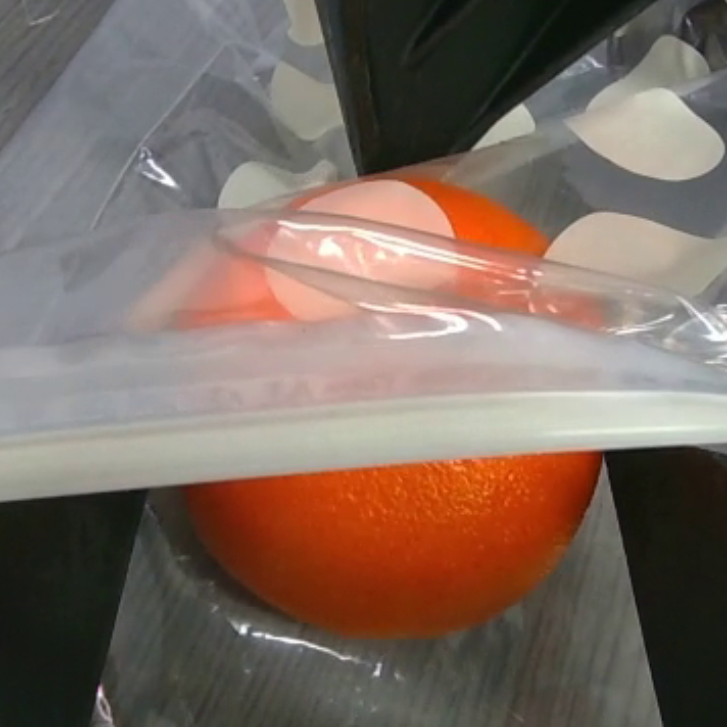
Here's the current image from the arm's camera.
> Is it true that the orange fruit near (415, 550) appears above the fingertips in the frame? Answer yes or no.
No
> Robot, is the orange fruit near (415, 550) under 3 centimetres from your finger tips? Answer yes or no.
No
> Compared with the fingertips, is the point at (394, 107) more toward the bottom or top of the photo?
Top
